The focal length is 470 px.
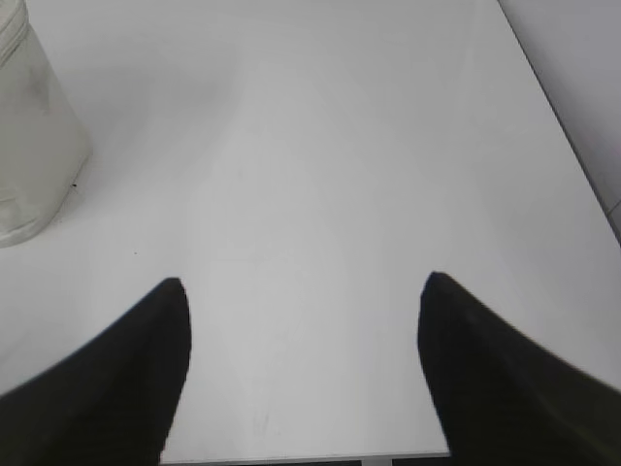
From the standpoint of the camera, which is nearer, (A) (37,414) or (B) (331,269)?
(A) (37,414)

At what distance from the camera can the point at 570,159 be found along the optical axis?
42.6 cm

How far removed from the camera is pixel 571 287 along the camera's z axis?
35.2 centimetres

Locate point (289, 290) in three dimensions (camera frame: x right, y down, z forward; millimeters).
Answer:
(-16, 52, 330)

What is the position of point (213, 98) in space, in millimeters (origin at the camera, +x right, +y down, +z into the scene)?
(-91, -107, 437)

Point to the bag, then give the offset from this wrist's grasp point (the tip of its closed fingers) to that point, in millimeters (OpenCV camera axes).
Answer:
[30,147], offset (-188, -71, 202)

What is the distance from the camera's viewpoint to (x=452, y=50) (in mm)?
502

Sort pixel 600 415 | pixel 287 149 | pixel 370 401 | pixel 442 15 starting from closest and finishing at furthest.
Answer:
pixel 600 415 < pixel 370 401 < pixel 287 149 < pixel 442 15

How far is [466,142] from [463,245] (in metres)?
0.111

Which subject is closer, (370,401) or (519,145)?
(370,401)

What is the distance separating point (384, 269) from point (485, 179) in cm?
13.1

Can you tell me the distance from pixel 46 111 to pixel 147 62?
5.77 inches

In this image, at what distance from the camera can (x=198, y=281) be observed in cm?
32.9

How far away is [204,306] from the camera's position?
31.8cm

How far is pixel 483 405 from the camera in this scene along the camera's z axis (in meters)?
0.085

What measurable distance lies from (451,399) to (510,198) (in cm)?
32.6

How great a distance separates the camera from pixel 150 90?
0.437 metres

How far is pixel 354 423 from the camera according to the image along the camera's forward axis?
28.4cm
